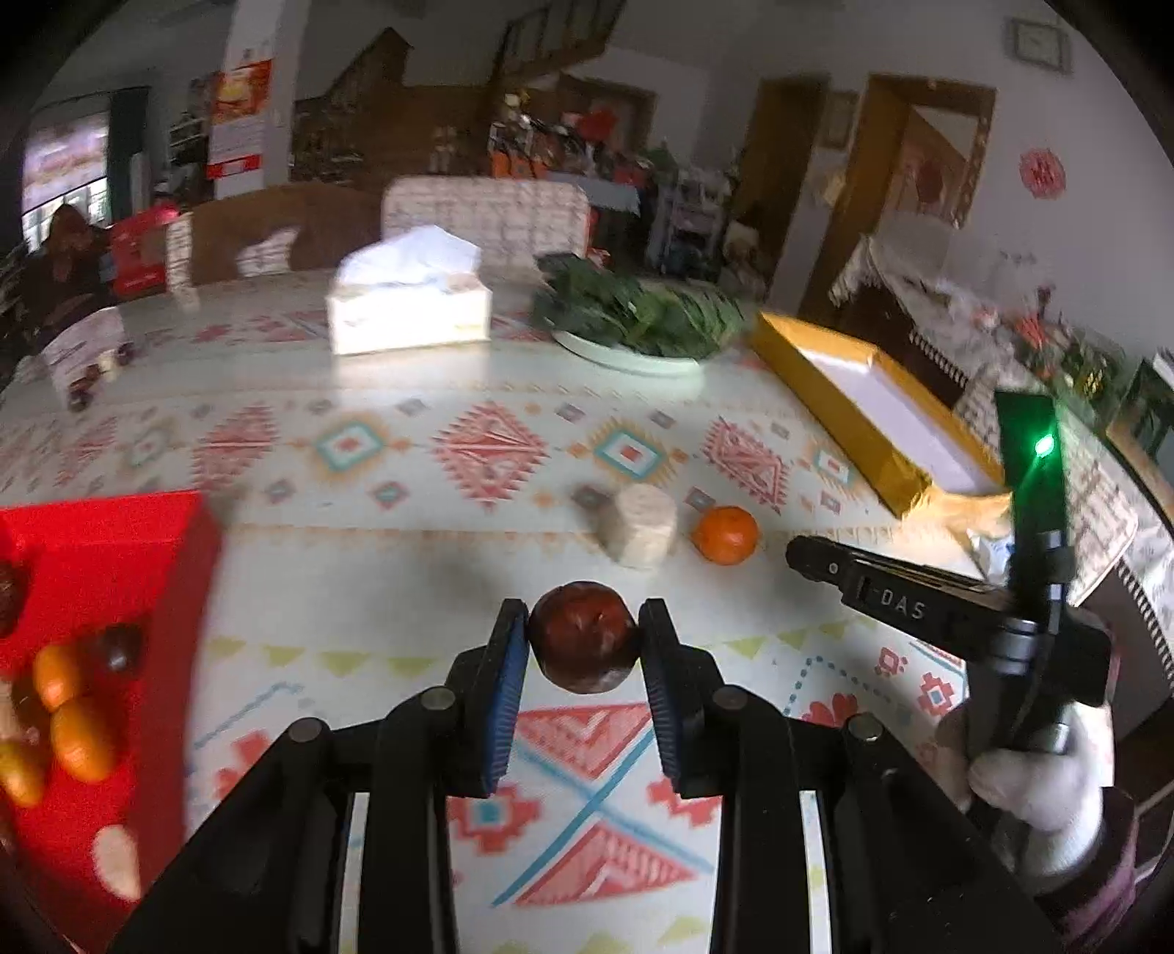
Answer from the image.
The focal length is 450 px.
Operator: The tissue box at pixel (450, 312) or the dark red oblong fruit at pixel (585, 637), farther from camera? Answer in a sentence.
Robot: Between the tissue box at pixel (450, 312) and the dark red oblong fruit at pixel (585, 637), the object deeper in the scene is the tissue box.
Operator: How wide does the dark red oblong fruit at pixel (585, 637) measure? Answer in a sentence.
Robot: The breadth of the dark red oblong fruit at pixel (585, 637) is about 2.6 cm.
